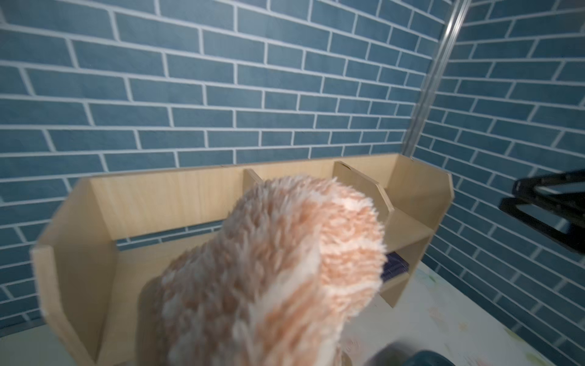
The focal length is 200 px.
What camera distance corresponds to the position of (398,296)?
545 millimetres

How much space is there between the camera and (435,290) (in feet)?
2.09

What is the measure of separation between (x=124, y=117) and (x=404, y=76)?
29.10 inches

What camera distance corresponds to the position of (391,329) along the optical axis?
51.2 cm

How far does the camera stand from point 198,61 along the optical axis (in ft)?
1.26

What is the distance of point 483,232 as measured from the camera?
622 mm

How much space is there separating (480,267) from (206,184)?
2.739 feet

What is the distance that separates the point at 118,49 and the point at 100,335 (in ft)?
1.25

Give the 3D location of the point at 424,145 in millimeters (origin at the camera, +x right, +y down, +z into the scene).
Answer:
(485, -150, 724)

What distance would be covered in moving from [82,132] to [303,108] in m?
0.44

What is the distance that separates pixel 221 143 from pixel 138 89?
169 millimetres

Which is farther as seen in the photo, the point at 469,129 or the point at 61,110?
the point at 469,129

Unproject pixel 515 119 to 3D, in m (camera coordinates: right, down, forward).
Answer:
(0.593, -0.173, 0.531)

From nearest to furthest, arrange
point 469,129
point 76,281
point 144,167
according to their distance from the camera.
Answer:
point 76,281 → point 144,167 → point 469,129

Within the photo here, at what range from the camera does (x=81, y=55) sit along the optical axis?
0.32 m

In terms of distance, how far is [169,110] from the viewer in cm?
39.9

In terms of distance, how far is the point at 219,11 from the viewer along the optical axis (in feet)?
1.20

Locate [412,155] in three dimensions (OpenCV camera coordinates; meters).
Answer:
(0.467, -0.123, 0.767)

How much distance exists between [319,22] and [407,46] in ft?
1.02

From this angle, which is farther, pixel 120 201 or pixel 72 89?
pixel 72 89

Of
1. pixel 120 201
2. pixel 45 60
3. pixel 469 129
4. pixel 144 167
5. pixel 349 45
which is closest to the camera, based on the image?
pixel 120 201

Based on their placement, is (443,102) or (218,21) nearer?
(218,21)

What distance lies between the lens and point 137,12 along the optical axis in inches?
12.67
